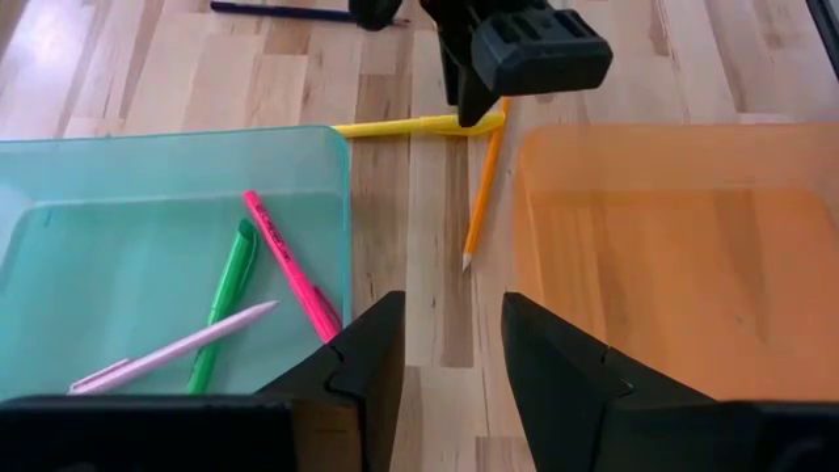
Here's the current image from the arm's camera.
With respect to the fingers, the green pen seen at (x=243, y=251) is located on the left.
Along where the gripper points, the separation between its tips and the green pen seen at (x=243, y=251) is 16.7 centimetres.
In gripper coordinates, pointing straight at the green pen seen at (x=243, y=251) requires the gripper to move down.
